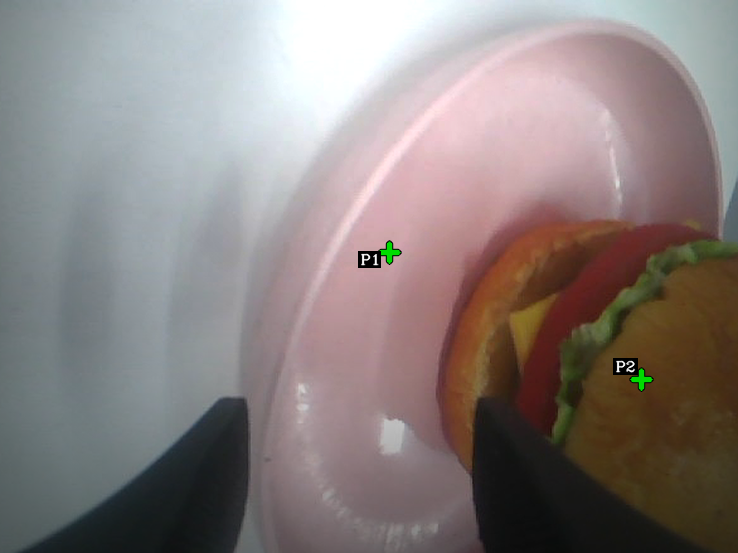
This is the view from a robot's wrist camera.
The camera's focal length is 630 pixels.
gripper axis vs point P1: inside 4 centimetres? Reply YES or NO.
YES
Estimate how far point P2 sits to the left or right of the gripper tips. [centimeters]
Right: 7.0 centimetres
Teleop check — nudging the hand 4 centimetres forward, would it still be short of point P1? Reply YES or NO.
YES
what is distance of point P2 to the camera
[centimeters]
About 15.8 centimetres
